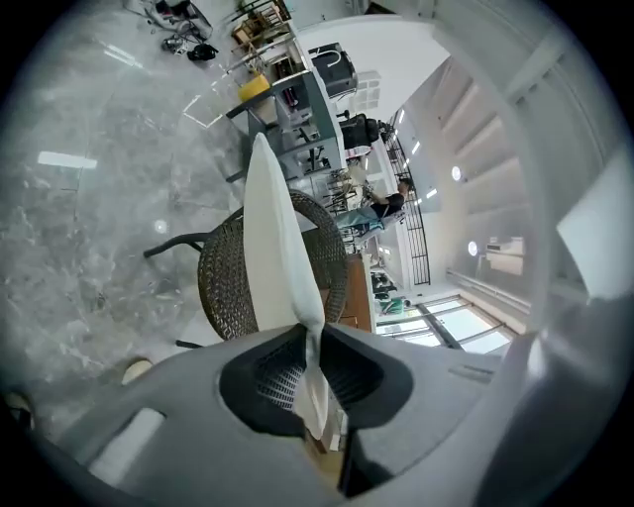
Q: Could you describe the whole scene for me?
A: This is a sideways fisheye view of a bright indoor room with a shiny floor, pale walls and large windows. A dark woven chair sits near the middle, with desks, assorted equipment and a person in a dark top beyond it. Part of the grey gripper fills the lower edge of the view.
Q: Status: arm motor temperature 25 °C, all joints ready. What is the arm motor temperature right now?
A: 25 °C
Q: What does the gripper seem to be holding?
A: A long, flat, off-white object with a pointed end
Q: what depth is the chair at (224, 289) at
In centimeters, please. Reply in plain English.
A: About 34.0 cm from the camera.
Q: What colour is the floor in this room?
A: Grey
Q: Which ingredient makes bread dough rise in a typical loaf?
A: Yeast
